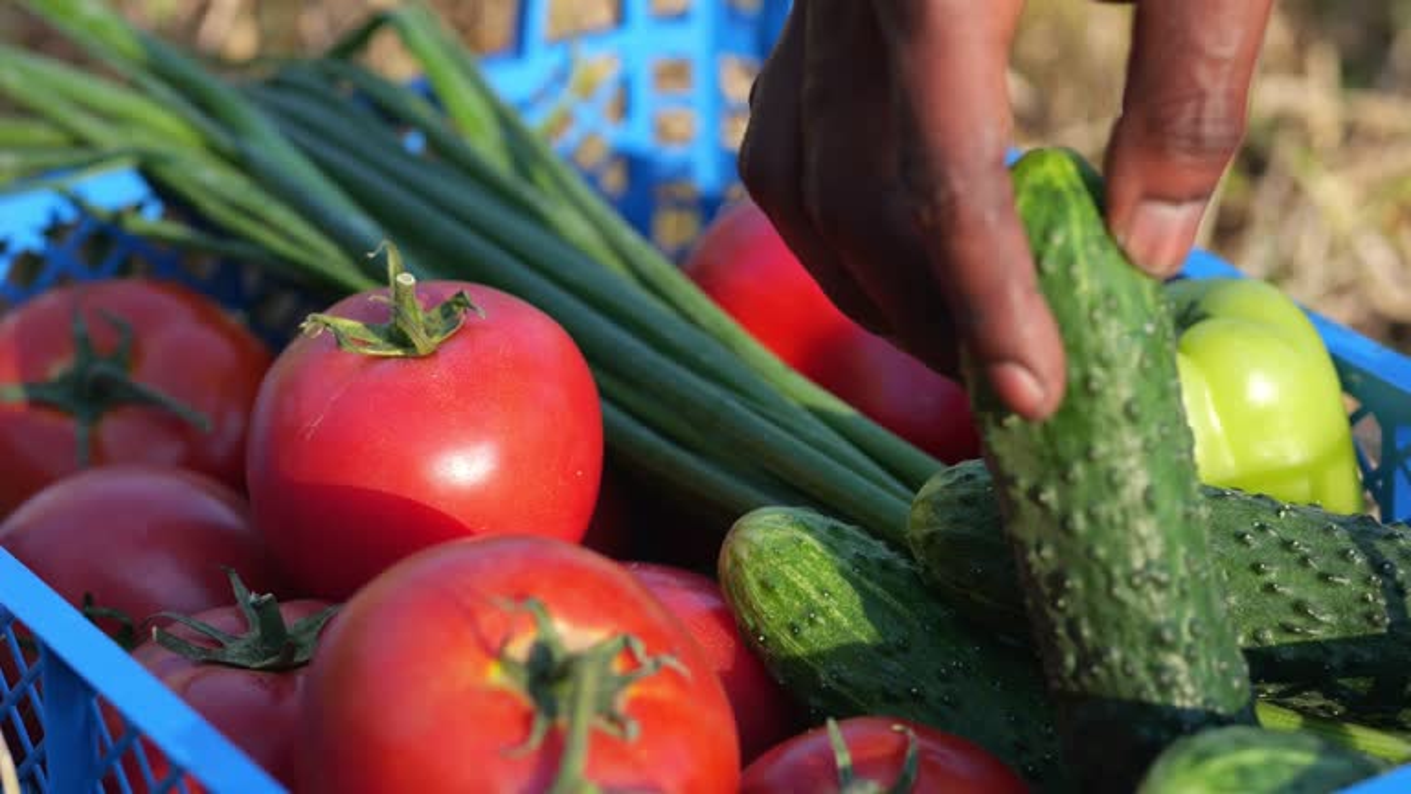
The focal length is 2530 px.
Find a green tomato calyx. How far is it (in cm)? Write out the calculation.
Pixel: (403, 320)
Opposite edges: (305, 333), (478, 307)
Span in the image = √((478 − 305)² + (333 − 307)²) = 175 px
True span ≈ 3.6 cm
Depth = focal length × true span / span in the image = 2530 × 3.6 / 175 = 52.0 cm
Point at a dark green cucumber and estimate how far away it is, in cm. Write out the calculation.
Pixel: (1110, 502)
Opposite edges: (1061, 149), (1138, 778)
Span in the image = √((1138 − 1061)² + (778 − 149)²) = 634 px
True span ≈ 11.2 cm
Depth = focal length × true span / span in the image = 2530 × 11.2 / 634 = 44.7 cm
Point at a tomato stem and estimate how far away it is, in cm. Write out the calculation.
Pixel: (254, 642)
Opposite edges: (153, 636), (322, 629)
Span in the image = √((322 − 153)² + (636 − 629)²) = 169 px
True span ≈ 3.3 cm
Depth = focal length × true span / span in the image = 2530 × 3.3 / 169 = 49.4 cm
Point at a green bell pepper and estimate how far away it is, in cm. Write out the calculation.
Pixel: (1263, 394)
Opposite edges: (1198, 280), (1331, 510)
Span in the image = √((1331 − 1198)² + (510 − 280)²) = 266 px
True span ≈ 6.3 cm
Depth = focal length × true span / span in the image = 2530 × 6.3 / 266 = 59.9 cm
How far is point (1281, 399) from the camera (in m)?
0.598
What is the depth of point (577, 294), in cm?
63.2
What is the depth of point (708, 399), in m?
0.587
